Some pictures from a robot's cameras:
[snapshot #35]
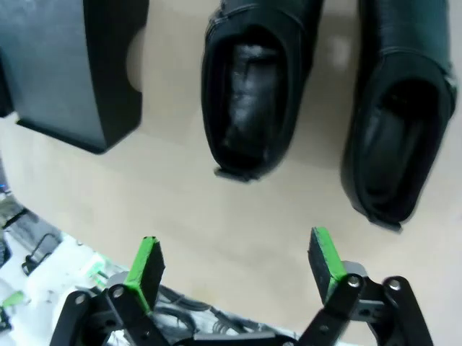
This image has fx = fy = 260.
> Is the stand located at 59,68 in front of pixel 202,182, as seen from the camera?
yes
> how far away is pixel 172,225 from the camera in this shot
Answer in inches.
~14.2 in
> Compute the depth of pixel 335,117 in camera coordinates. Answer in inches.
~9.1 in
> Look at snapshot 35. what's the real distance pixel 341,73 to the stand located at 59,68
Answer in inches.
~11.0 in
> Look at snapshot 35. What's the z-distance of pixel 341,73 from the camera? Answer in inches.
~8.4 in
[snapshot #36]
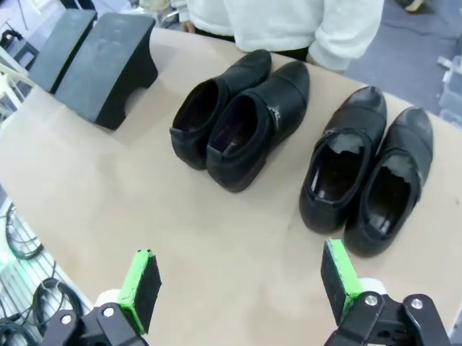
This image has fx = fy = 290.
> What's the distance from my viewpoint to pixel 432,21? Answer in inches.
~61.8 in
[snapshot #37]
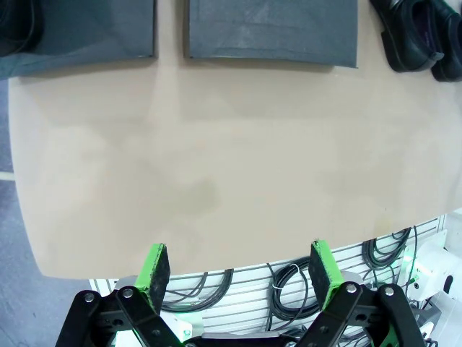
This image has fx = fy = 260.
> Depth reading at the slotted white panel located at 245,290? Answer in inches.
~21.5 in
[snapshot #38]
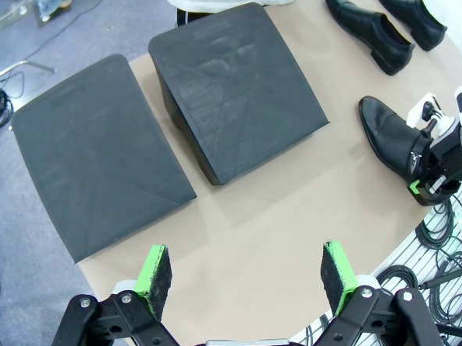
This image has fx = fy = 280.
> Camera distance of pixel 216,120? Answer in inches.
~16.1 in
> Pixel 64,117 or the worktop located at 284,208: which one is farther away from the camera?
the worktop located at 284,208
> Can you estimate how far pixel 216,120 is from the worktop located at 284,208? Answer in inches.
~7.3 in
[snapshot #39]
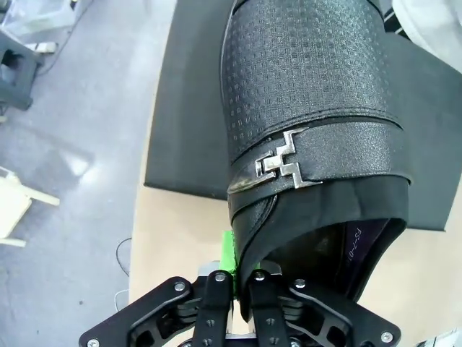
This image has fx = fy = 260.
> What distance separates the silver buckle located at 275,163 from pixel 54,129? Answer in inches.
~56.6 in
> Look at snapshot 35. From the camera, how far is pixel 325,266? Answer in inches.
~4.1 in
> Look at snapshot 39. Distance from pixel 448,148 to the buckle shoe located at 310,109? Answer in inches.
~14.0 in
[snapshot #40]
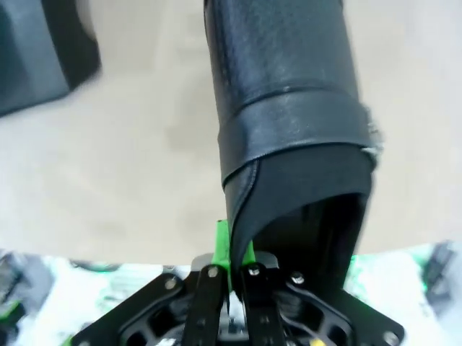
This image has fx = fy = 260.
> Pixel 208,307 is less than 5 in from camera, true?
yes
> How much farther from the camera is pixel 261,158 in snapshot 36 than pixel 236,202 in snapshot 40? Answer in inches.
13.1 in
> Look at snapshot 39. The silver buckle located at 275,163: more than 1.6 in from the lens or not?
yes
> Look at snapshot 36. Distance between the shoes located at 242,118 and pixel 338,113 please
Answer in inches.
~6.1 in
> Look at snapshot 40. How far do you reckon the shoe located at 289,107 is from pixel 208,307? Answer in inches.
~3.0 in
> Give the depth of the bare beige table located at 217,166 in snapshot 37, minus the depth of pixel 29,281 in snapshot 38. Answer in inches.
-31.0 in
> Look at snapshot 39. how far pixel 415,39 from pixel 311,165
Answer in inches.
~20.6 in
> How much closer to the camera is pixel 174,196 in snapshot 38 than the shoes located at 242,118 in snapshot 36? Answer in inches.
2.8 in
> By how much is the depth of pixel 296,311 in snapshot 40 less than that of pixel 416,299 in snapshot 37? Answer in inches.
20.6 in
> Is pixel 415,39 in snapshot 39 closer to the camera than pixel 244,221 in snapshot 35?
no
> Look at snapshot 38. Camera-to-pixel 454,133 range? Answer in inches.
~11.9 in
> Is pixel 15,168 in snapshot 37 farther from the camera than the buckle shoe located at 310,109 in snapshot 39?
yes
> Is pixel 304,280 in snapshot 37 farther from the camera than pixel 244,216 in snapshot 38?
yes
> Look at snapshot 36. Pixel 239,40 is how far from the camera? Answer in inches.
~22.5 in
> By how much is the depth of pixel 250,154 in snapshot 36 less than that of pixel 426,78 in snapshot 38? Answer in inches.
7.2 in
